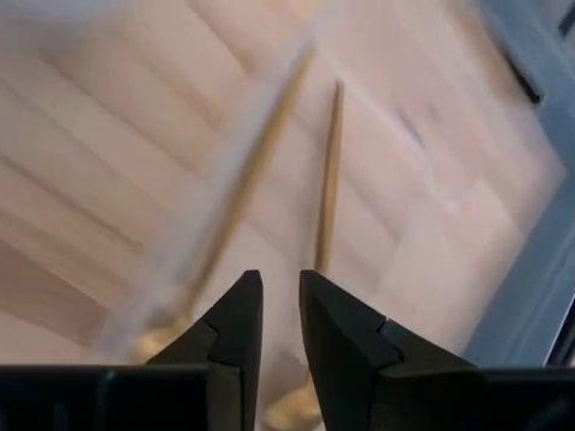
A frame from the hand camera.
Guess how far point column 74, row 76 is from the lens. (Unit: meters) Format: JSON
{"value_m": 0.138}
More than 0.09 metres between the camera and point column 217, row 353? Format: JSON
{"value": false}
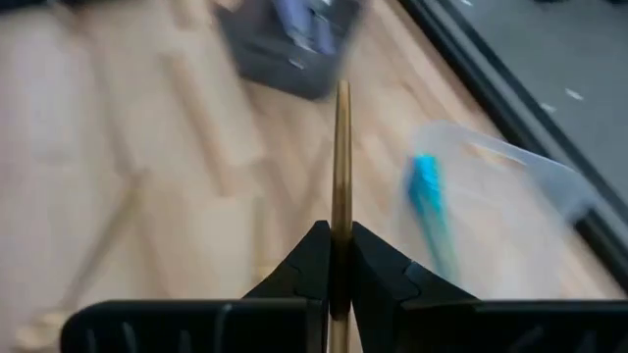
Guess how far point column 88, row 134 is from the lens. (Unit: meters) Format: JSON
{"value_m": 0.334}
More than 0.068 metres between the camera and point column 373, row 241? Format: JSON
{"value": true}
